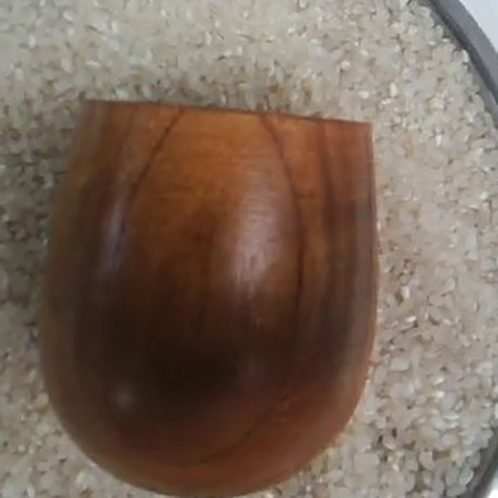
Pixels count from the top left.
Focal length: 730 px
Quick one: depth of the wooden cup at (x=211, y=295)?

0.130m

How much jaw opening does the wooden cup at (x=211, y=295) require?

0.067m

